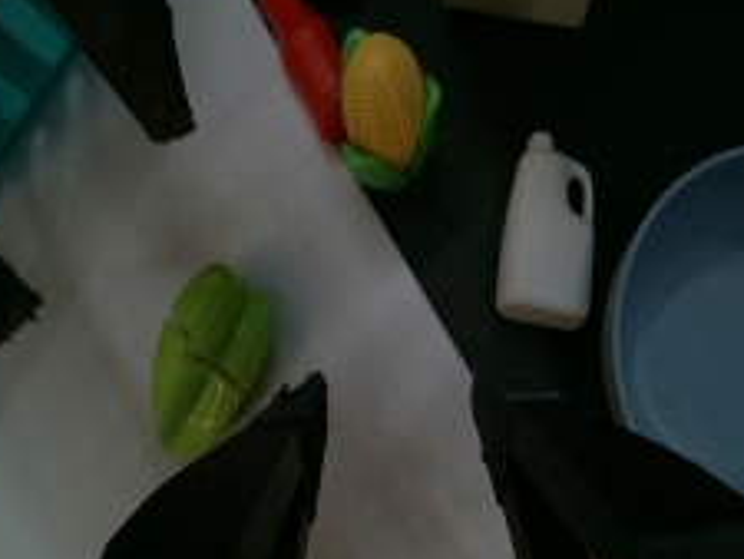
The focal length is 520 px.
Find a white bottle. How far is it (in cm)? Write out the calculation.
Position in the image: (550, 229)
Endpoints: (504, 227), (593, 234)
Apparent span = √((593 − 504)² + (234 − 227)²) = 89 px
Actual span ≈ 3.9 cm
Distance = focal length × actual span ÷ apparent span = 520 × 3.9 ÷ 89 = 22.8 cm
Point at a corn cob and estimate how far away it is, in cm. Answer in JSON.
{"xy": [381, 97], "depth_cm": 21.6}
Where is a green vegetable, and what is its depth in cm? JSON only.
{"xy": [209, 355], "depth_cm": 23.4}
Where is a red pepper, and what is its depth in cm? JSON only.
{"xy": [295, 41], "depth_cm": 26.2}
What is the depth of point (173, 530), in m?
0.078
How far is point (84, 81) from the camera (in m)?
0.302
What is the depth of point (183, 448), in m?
0.242
